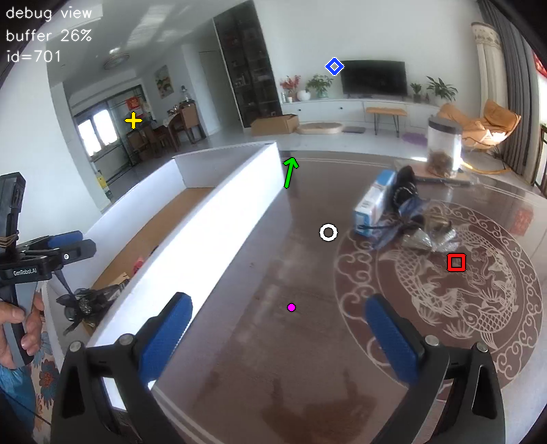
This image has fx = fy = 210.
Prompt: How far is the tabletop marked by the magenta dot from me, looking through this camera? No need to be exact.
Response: approximately 231 mm

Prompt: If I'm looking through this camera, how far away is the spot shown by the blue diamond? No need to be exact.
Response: approximately 2091 mm

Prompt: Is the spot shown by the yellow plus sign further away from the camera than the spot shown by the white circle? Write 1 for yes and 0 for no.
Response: 1

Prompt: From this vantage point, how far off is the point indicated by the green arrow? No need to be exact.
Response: approximately 557 mm

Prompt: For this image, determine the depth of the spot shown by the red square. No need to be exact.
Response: approximately 209 mm

